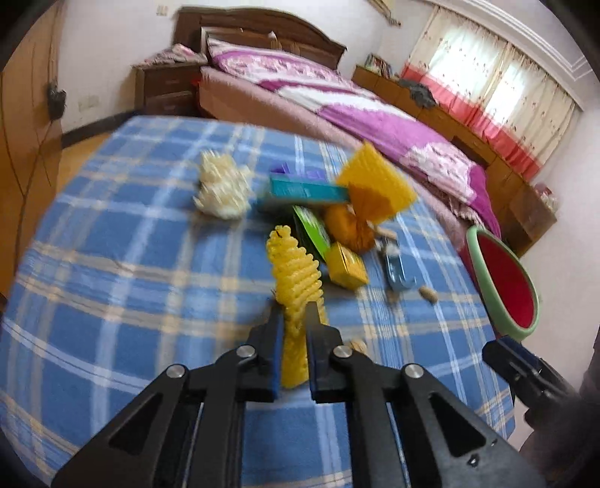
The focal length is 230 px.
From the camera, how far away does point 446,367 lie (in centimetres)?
17.1

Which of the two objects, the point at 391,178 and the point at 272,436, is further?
the point at 391,178

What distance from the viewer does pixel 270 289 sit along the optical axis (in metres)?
0.177

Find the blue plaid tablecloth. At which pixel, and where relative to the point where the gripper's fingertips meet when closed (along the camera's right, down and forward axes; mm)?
(131,262), offset (-132, -23, 18)

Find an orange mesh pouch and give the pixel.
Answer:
(350,229)

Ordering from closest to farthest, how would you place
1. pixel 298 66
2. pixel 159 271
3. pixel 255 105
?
1. pixel 159 271
2. pixel 255 105
3. pixel 298 66

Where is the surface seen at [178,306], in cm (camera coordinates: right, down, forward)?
(-8.4, 4.1, 14.3)

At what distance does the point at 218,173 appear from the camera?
7.46 inches

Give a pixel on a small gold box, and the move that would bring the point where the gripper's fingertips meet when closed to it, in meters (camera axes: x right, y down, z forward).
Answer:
(346,266), offset (0.038, -0.020, 0.044)

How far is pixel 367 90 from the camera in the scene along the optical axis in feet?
8.602

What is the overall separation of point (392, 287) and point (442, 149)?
4.742ft

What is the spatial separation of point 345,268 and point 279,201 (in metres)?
0.082

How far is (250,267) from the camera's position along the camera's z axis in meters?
0.184

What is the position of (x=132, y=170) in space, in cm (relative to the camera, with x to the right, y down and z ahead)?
(-19.6, -9.2, 21.1)

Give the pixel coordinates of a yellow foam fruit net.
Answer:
(296,277)

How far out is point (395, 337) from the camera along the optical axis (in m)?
0.181

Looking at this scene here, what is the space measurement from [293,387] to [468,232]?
0.388 m

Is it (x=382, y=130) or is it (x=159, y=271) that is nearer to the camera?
(x=159, y=271)

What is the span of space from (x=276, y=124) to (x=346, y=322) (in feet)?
3.245

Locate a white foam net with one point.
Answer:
[222,185]

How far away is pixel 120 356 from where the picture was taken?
105 millimetres

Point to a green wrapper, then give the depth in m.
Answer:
(311, 231), 0.190 m

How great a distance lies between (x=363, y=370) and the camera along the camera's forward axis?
0.066m
